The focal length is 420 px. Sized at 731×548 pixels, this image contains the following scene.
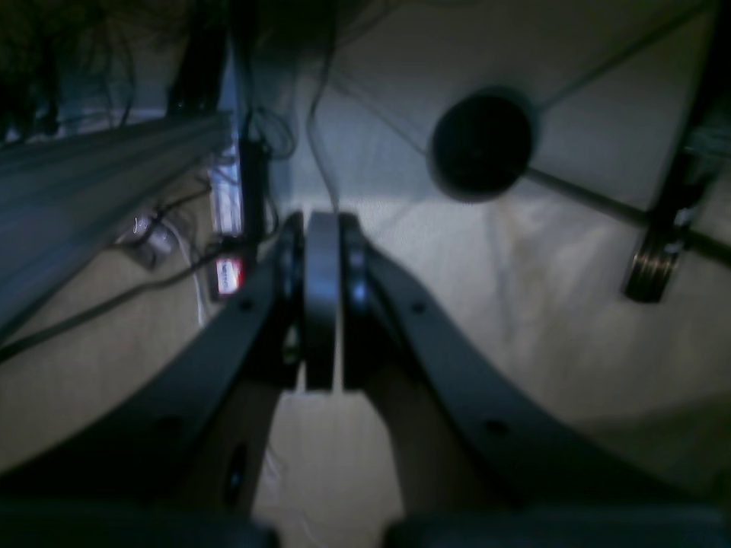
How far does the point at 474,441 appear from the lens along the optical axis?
0.055 m

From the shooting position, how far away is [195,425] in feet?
0.178

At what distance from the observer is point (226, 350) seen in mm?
69

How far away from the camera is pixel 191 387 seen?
6.1cm

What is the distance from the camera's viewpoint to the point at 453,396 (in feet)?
0.204

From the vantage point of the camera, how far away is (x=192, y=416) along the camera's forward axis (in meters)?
0.056

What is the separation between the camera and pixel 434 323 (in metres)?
0.079
